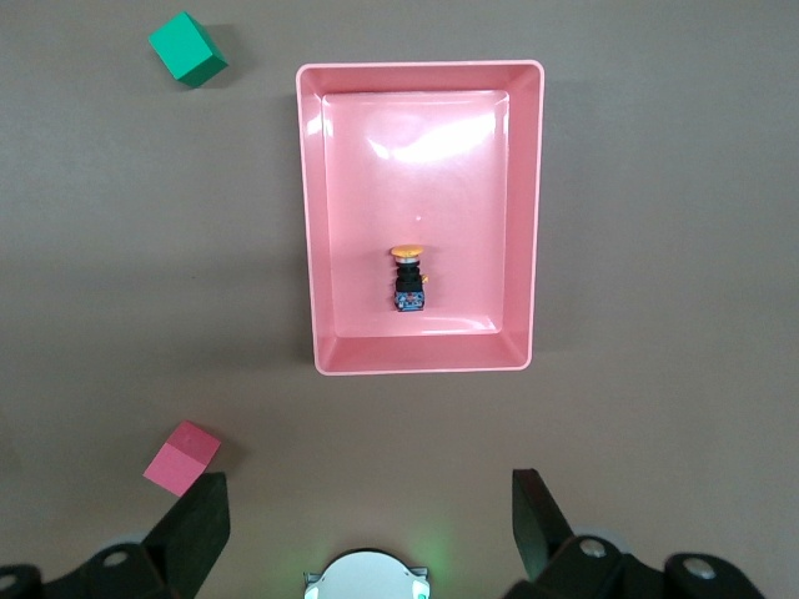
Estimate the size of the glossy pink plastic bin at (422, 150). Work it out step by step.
Actual span ≈ 32.3 cm
Edge pixels: (420, 64), (425, 371)
Apparent span = √((425 - 420)² + (371 - 64)²) = 307 px
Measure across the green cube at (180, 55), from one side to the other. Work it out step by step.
Actual span ≈ 5.5 cm
Edge pixels: (166, 67), (208, 35)
Apparent span = √((208 - 166)² + (67 - 35)²) = 53 px
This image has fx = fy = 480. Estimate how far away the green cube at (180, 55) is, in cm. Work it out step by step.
Distance from the camera = focal length · actual span / apparent span = 480 · 5.5 / 53 = 49.8 cm
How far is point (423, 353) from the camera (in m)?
0.582
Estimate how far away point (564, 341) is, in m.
0.639
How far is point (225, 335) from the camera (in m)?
0.629
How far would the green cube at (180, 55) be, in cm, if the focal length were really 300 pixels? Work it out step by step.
Distance from the camera = focal length · actual span / apparent span = 300 · 5.5 / 53 = 31.1 cm
